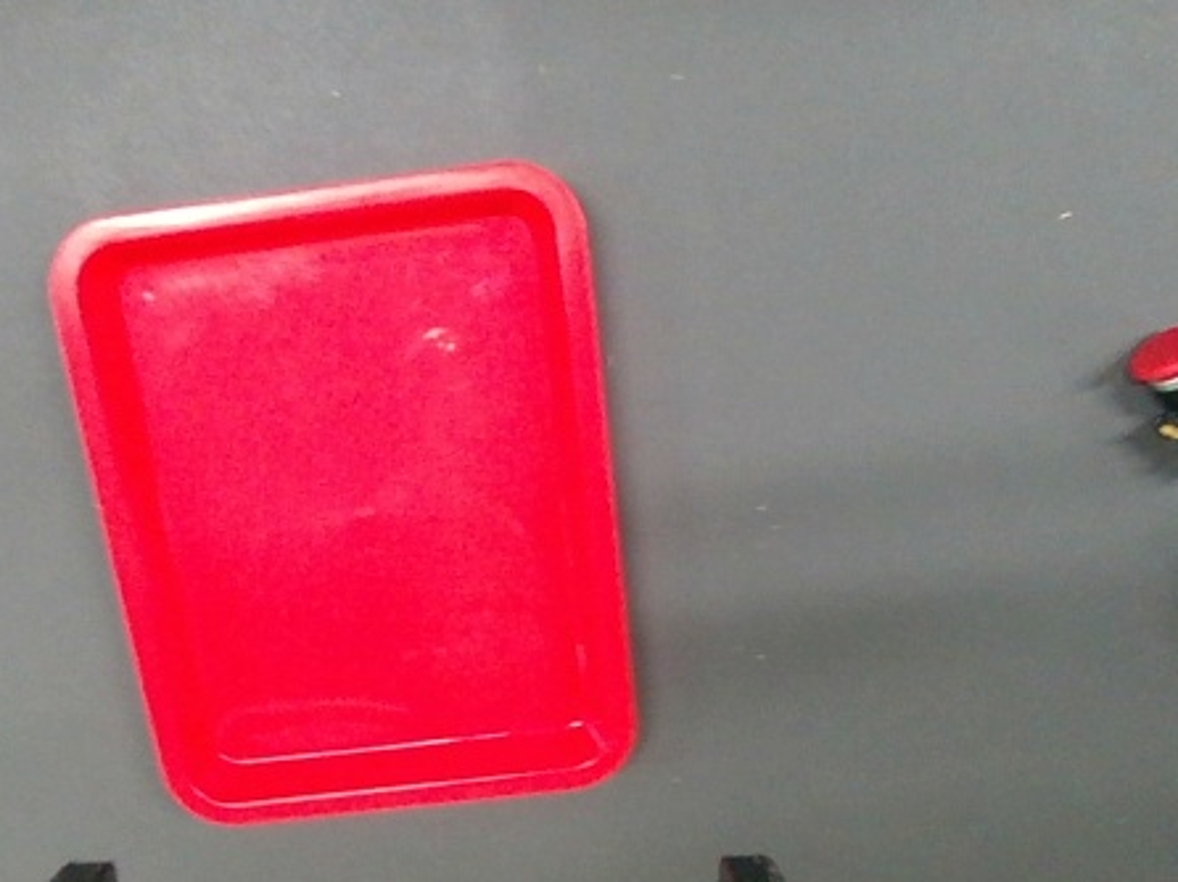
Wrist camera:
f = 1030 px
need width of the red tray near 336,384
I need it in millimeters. 267
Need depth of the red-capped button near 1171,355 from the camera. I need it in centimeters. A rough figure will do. 51
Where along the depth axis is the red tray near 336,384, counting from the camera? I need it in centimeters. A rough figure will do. 54
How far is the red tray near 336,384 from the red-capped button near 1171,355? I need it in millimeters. 423
